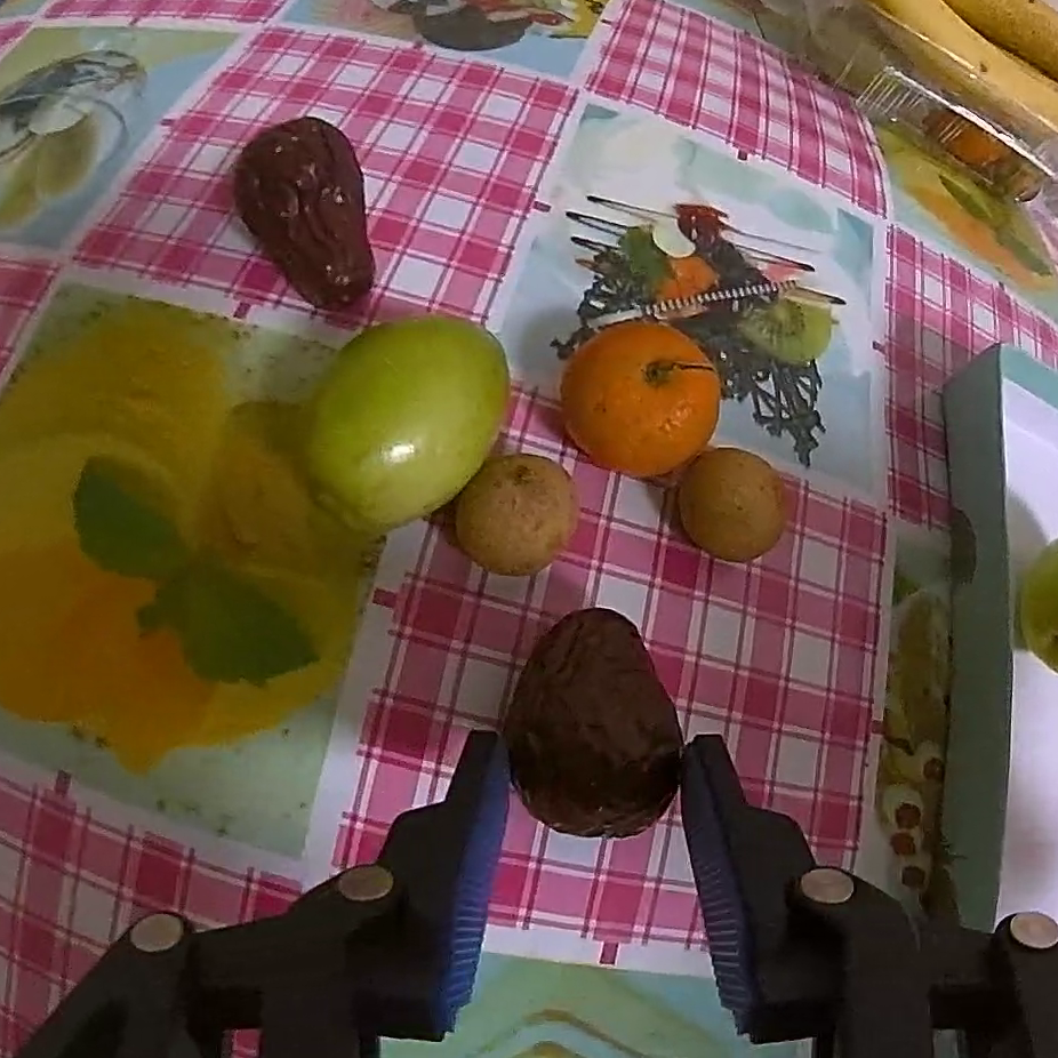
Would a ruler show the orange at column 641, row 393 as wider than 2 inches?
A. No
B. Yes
A.
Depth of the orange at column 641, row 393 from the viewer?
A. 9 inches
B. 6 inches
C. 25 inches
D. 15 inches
B.
